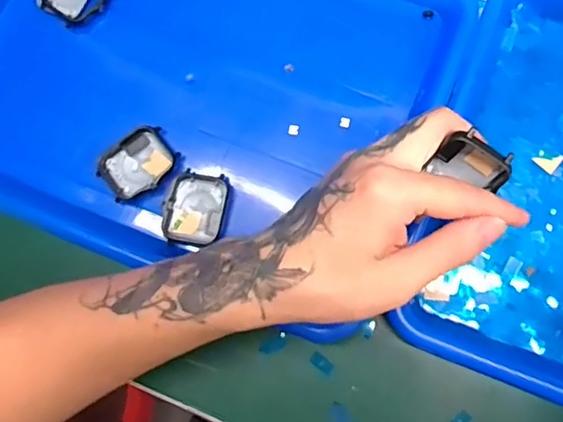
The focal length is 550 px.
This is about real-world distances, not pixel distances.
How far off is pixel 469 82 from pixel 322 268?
16.3 cm

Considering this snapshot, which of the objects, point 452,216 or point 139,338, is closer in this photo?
point 452,216

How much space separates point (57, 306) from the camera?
306mm

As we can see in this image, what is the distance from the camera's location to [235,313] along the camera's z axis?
267 mm

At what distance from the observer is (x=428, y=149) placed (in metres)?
0.258

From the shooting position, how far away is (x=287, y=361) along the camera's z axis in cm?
34.9

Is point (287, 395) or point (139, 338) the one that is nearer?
point (139, 338)

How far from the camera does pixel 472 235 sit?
252 mm

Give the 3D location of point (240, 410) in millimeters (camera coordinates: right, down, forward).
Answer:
(-23, 121, 353)

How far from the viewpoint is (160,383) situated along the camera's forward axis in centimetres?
35.4

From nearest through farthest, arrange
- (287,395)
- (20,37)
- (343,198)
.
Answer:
(343,198) < (287,395) < (20,37)

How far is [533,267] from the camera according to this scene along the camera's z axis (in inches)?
12.67

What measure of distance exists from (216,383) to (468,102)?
23.4 cm

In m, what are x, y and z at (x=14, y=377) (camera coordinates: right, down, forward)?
(-0.131, 0.082, 0.303)

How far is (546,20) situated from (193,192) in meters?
0.262

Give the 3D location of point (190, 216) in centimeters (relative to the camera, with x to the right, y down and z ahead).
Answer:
(-5.6, 0.3, 36.2)

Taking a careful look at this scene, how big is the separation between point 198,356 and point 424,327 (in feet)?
0.457

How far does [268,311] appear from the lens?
26.4 cm

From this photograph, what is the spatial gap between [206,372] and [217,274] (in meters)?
0.109

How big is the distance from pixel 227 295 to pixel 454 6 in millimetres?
230

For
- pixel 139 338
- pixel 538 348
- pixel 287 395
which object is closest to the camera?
pixel 139 338

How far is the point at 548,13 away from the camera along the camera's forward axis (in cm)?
34.6

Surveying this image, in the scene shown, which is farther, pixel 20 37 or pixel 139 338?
pixel 20 37
